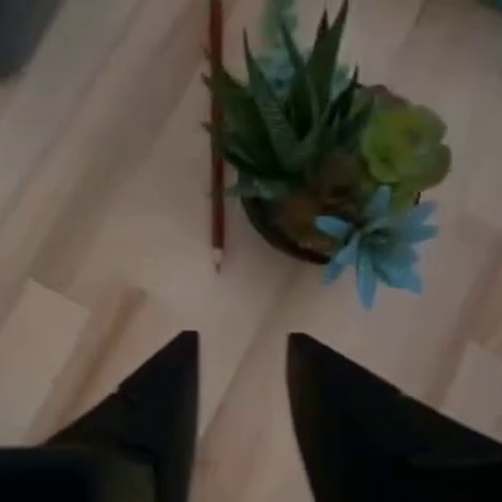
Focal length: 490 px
- Project the fingertip-to-red pencil vector onto the approach axis: how long is it? Tell me briefly.
- 24.7 cm or so.
- The potted plant at pixel (336, 150): left or right of the hand? Tell me briefly.
- It's right for the potted plant at pixel (336, 150).
- wrist cam: the potted plant at pixel (336, 150) above or below the jaws' center line, how far
Tell me briefly.
- Just 3.4 cm up.
- Alignment to the red pencil, two components please: lateral and vertical. Tell me briefly.
- The offset is 0.3 cm left and 10.0 cm up.
- Along the gripper's pointing direction, how far is the fingertip plane from the potted plant at pixel (336, 150)? Tell me briefly.
- Estimated 11.5 cm.
